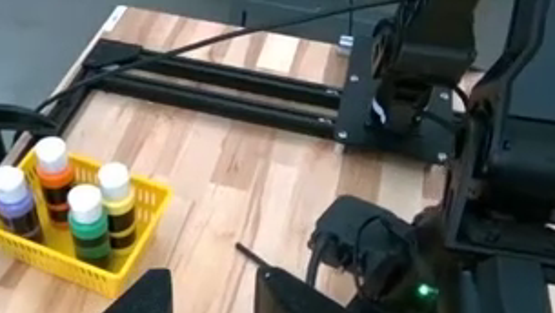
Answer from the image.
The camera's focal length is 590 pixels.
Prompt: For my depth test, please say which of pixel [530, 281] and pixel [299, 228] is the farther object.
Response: pixel [299, 228]

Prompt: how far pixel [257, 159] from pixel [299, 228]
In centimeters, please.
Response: 10.3 cm

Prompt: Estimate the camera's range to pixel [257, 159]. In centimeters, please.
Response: 67.1 cm

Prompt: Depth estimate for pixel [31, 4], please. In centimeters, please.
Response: 237.6 cm

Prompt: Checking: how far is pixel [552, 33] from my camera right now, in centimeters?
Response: 32.9 cm

